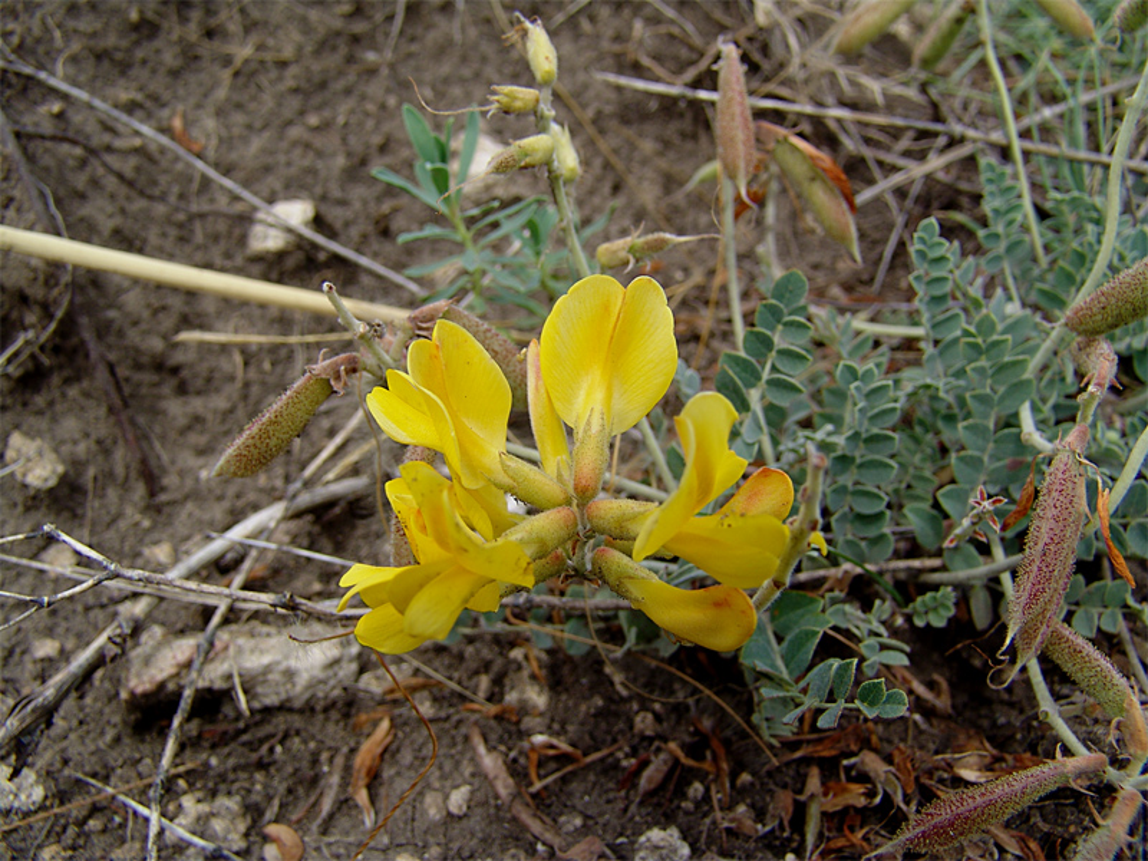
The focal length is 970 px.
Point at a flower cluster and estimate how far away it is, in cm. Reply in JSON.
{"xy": [566, 491], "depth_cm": 12.4}
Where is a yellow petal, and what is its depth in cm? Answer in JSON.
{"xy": [698, 471], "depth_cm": 10.3}
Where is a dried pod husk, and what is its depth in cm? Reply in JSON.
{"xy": [1049, 551], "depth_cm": 12.5}
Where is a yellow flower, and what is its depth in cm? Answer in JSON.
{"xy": [436, 566], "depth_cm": 10.8}
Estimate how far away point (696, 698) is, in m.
0.158
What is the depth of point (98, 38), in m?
0.230
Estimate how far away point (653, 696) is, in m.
0.158
